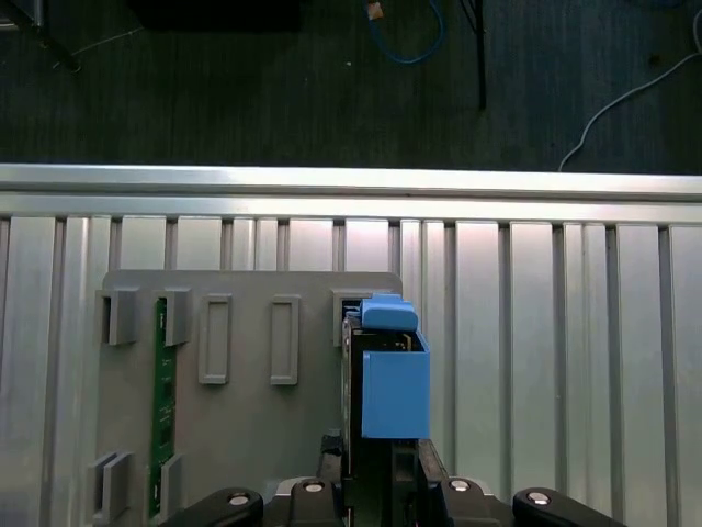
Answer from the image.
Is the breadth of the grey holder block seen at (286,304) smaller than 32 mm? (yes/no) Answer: yes
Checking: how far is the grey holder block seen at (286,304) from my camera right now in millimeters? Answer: ~291 mm
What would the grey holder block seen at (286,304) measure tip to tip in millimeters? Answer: ~58 mm
